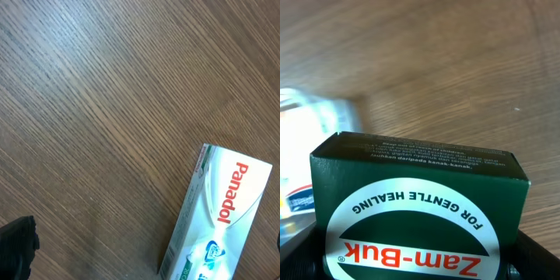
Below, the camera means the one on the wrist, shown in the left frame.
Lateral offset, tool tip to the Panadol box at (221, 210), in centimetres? It's 4.7 cm to the right.
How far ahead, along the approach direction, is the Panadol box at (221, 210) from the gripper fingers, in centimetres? 7.7 cm along the approach axis.
